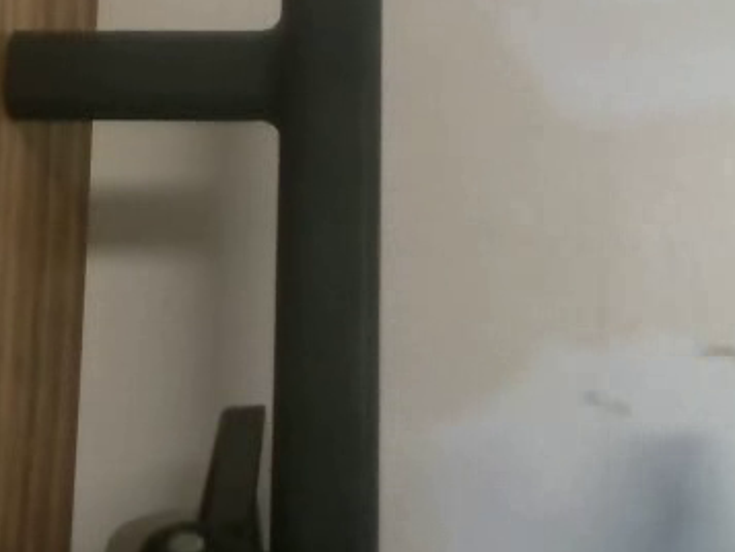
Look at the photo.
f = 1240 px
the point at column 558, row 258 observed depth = 239 mm
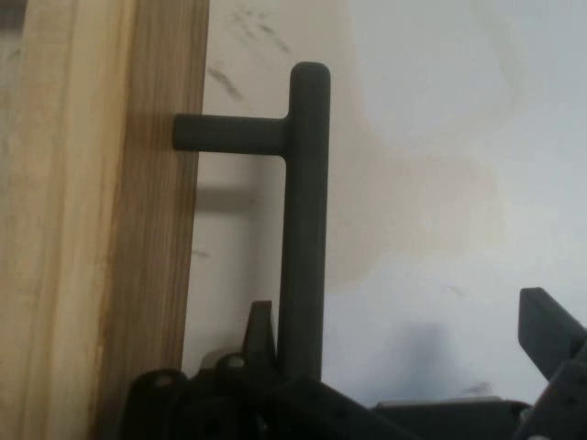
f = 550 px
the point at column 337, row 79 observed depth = 271 mm
